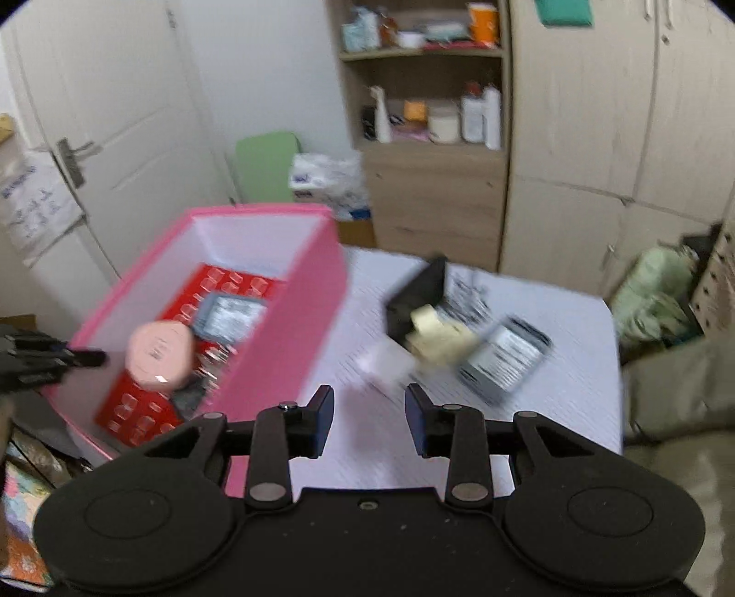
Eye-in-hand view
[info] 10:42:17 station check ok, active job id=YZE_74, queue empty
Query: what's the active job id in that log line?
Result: YZE_74
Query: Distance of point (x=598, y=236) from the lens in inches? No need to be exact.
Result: 36 inches
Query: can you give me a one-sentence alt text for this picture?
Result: a black two-fingered gripper hovers over a table holding an open box and a few small items.
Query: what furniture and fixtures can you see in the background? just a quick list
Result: a door, shelves, drawers and cupboards
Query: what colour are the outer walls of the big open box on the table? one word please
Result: pink
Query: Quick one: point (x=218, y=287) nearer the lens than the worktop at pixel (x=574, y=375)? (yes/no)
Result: no
